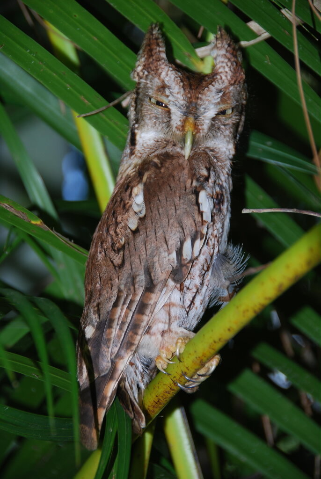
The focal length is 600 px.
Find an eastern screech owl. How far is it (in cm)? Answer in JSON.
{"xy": [161, 228], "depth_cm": 28.9}
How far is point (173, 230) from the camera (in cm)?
28.8
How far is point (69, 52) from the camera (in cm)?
31.6
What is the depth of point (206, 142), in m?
0.321
